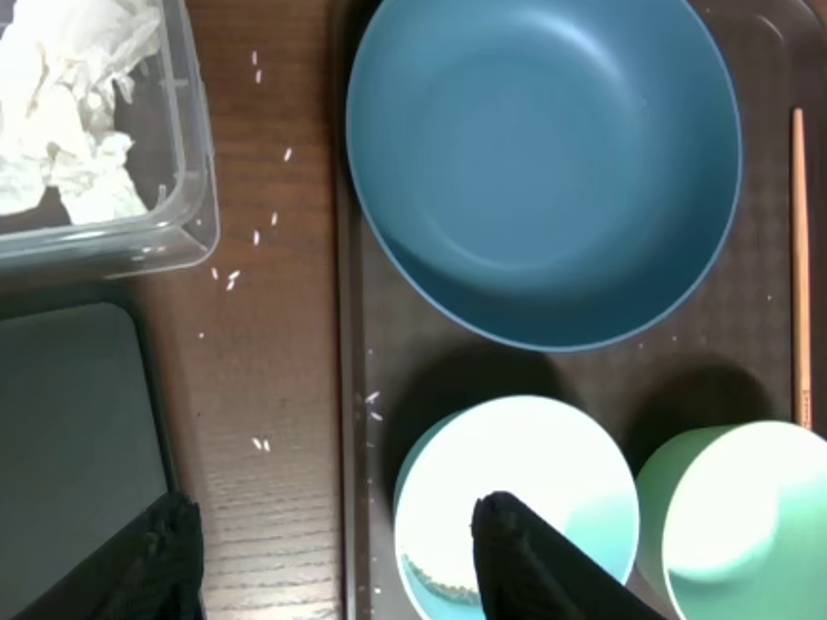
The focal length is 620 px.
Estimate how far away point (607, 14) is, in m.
0.313
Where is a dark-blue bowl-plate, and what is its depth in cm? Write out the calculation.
Position in the image: (546, 141)
Opposite edges: (348, 156), (740, 156)
Apparent size = 740 - 348 = 392 px
Actual size ≈ 19.5 cm
Depth = focal length * actual size / apparent size = 620 * 19.5 / 392 = 30.8 cm
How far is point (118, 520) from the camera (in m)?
0.292
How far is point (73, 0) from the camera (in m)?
0.252
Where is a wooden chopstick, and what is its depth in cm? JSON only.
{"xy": [799, 379], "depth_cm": 35.8}
